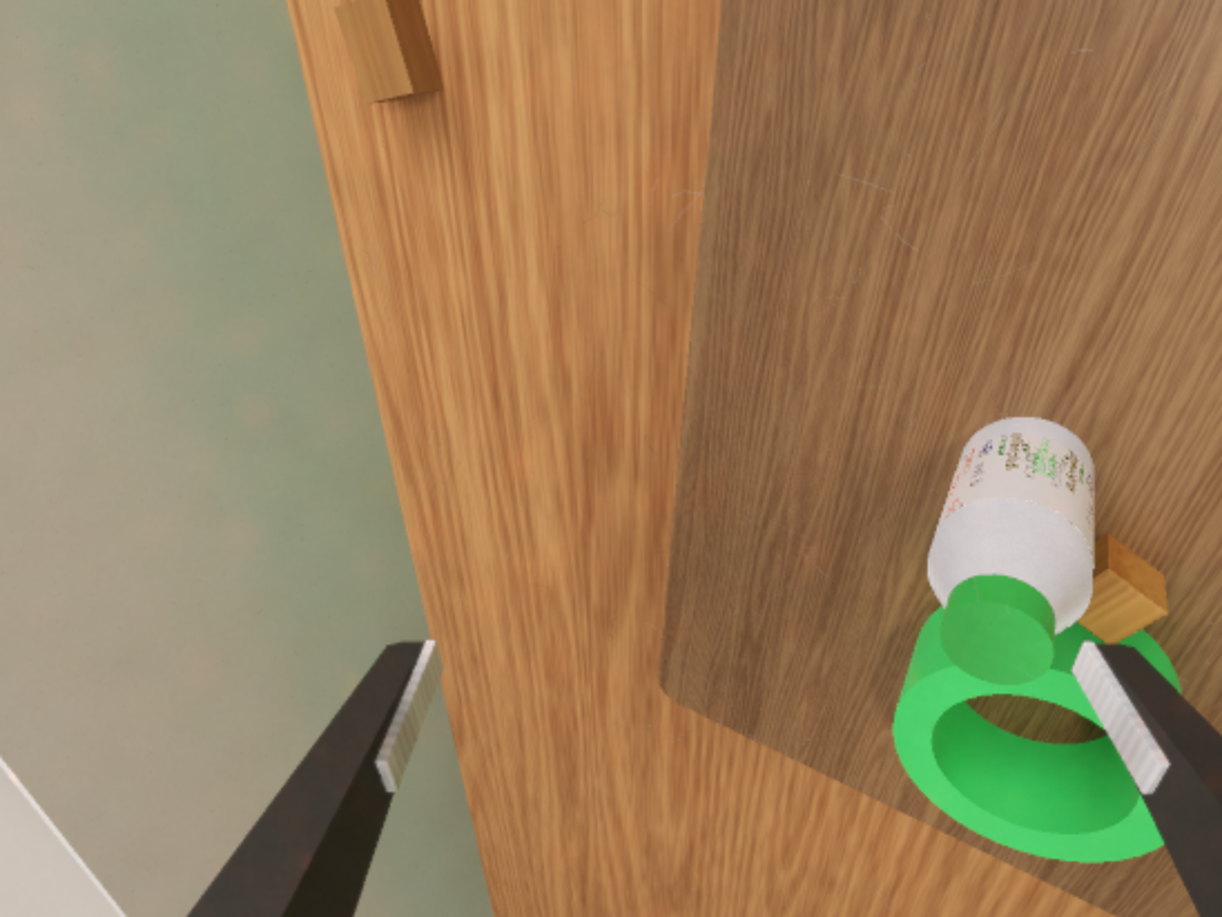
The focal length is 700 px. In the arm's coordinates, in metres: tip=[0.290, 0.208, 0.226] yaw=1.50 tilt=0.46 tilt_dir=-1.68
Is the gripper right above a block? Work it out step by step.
Block: pixel (1122, 592)
Going straight down, the gripper lands at: (958, 289)
Gap right in the image ≈ 0.080 m
Gap up in the image ≈ -0.094 m
Image right, in the arm's axes = (cos(yaw), sin(yaw)) = (cos(1.50), sin(1.50)) = (0.071, 0.997)
Image up, in the arm's axes = (-sin(yaw), cos(yaw)) = (-0.997, 0.071)
Move = gap right * image right + gap up * image up = 0.080 * (0.071, 0.997) + (-0.094) * (-0.997, 0.071) = (0.099, 0.073) m
New position = tip + move = (0.290, 0.208) + (0.099, 0.073) = (0.389, 0.281) m
Distance to move = sqrt(0.099^2 + 0.073^2) = 0.123 m
Lined up (within 0.02 m)? 0.123 >= 0.02, so no
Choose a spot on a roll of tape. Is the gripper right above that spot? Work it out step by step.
Roll of tape: pixel (1017, 770)
Going straight down, the gripper lands at: (958, 289)
Gap right in the image ≈ 0.070 m
Gap up in the image ≈ -0.211 m
Image right, in the arm's axes = (cos(yaw), sin(yaw)) = (cos(1.50), sin(1.50)) = (0.071, 0.997)
Image up, in the arm's axes = (-sin(yaw), cos(yaw)) = (-0.997, 0.071)
Move = gap right * image right + gap up * image up = 0.070 * (0.071, 0.997) + (-0.211) * (-0.997, 0.071) = (0.215, 0.055) m
New position = tip + move = (0.290, 0.208) + (0.215, 0.055) = (0.505, 0.263) m
Distance to move = sqrt(0.215^2 + 0.055^2) = 0.222 m
Lined up (within 0.02 m)? 0.222 >= 0.02, so no
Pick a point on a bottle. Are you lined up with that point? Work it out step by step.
Bottle: pixel (1013, 549)
Going straight down, the gripper lands at: (958, 289)
Gap right in the image ≈ 0.038 m
Gap up in the image ≈ -0.050 m
Image right, in the arm's axes = (cos(yaw), sin(yaw)) = (cos(1.50), sin(1.50)) = (0.071, 0.997)
Image up, in the arm's axes = (-sin(yaw), cos(yaw)) = (-0.997, 0.071)
Move = gap right * image right + gap up * image up = 0.038 * (0.071, 0.997) + (-0.050) * (-0.997, 0.071) = (0.053, 0.034) m
New position = tip + move = (0.290, 0.208) + (0.053, 0.034) = (0.343, 0.242) m
Distance to move = sqrt(0.053^2 + 0.034^2) = 0.063 m
Lined up (within 0.02 m)? 0.063 >= 0.02, so no
